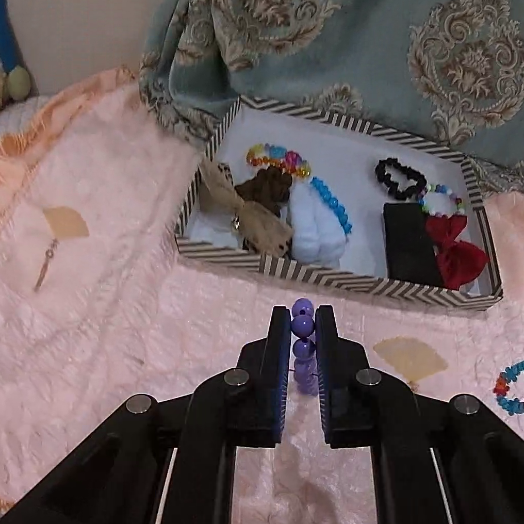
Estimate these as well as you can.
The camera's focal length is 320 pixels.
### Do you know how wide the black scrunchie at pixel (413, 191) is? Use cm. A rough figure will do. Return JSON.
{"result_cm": 7}

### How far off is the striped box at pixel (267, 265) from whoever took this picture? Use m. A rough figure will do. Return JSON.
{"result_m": 0.27}

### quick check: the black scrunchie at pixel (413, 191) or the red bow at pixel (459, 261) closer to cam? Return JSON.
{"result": "red bow"}

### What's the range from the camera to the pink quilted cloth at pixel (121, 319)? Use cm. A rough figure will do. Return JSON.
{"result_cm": 22}

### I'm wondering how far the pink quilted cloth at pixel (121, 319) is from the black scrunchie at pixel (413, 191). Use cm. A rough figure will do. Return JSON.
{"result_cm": 34}

